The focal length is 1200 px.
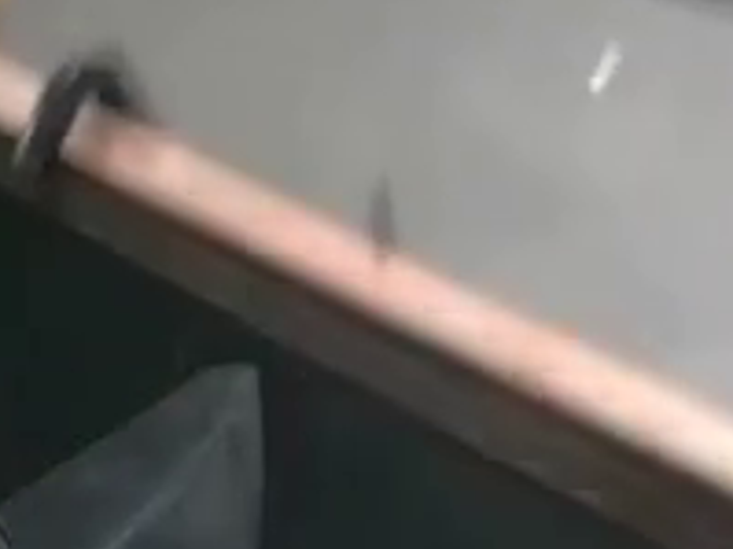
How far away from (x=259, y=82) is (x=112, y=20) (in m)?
0.369

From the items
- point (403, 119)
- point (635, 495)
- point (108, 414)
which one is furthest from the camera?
point (403, 119)

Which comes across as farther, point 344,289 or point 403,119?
point 403,119

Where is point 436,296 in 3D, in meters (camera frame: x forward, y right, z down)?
(0.537, 0.033, 0.009)

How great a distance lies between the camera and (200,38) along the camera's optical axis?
2107 mm

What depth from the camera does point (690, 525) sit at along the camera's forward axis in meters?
0.450

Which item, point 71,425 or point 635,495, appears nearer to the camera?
point 635,495

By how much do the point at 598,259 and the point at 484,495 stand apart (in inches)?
46.82

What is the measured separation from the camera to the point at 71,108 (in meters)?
0.635

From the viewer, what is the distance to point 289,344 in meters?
0.548

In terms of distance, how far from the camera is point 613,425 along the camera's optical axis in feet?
1.550

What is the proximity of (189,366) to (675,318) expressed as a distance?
1.107 metres

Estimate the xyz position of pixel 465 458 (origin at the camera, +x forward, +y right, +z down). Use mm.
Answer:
(492, 42, 75)

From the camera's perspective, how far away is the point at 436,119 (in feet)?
6.136

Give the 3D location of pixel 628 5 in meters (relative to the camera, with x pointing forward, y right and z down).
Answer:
(1.979, 0.446, -0.456)

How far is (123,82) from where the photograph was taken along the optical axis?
671 millimetres

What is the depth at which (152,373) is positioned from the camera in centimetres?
55.0

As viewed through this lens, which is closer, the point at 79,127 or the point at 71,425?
the point at 71,425

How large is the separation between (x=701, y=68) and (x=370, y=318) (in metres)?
1.459

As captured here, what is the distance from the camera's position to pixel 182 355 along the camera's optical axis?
55.3 cm

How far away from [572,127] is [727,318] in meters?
0.425

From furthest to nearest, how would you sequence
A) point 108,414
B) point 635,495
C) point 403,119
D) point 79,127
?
point 403,119 > point 79,127 > point 108,414 > point 635,495

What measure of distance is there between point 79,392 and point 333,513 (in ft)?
0.459
